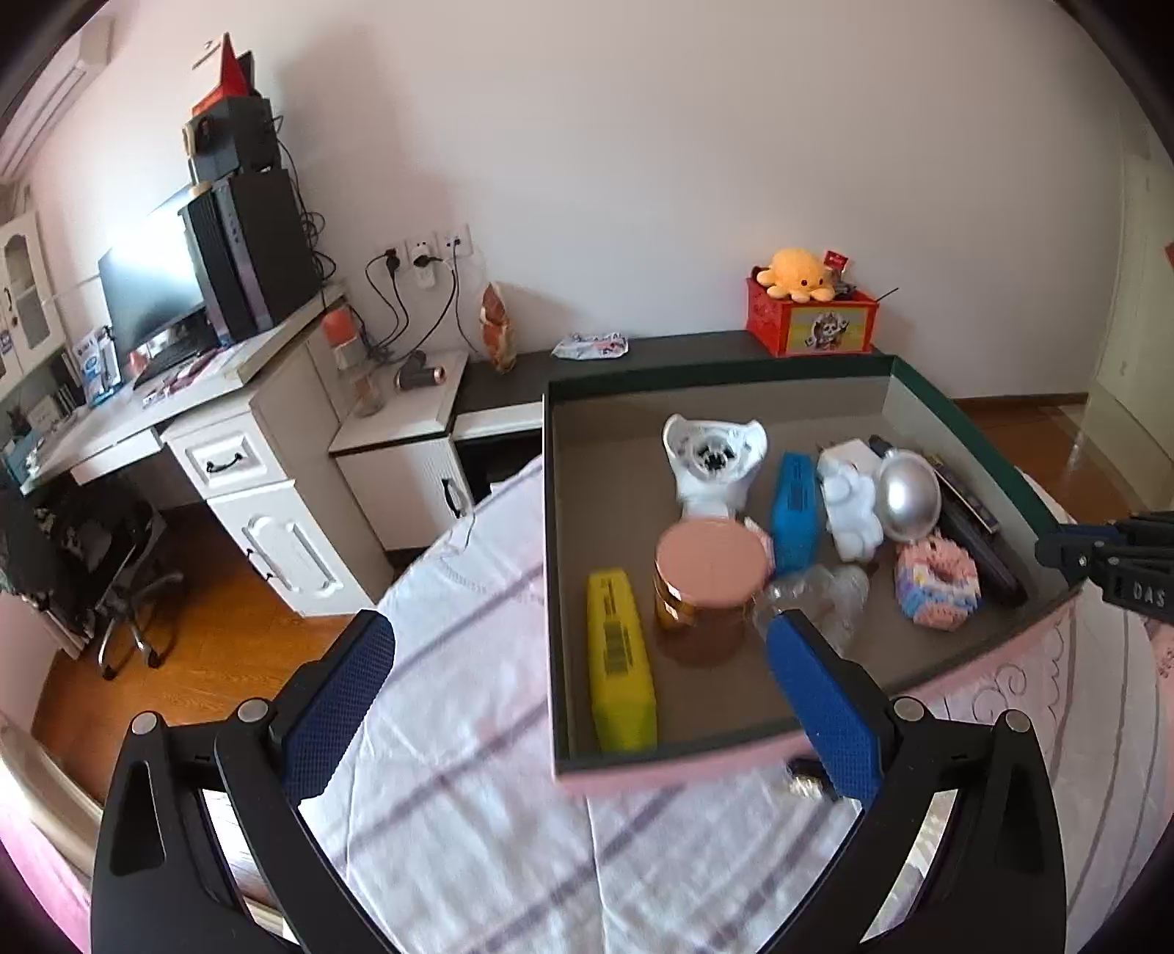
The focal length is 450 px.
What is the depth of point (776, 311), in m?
0.996
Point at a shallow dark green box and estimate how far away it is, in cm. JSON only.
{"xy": [718, 385], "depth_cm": 30.0}
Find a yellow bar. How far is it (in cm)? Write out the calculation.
Position in the image: (620, 652)
Edges: (588, 664), (649, 659)
Apparent size = sqrt((649 - 588)^2 + (664 - 659)^2) = 61 px
Physical size: about 2.6 cm
Depth = focal length * physical size / apparent size = 450 * 2.6 / 61 = 19.2 cm
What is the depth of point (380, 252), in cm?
100.7
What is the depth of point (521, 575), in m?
0.245
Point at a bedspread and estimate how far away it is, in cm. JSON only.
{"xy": [455, 733], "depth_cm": 17.6}
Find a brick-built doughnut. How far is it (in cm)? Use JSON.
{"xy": [938, 580], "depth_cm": 17.1}
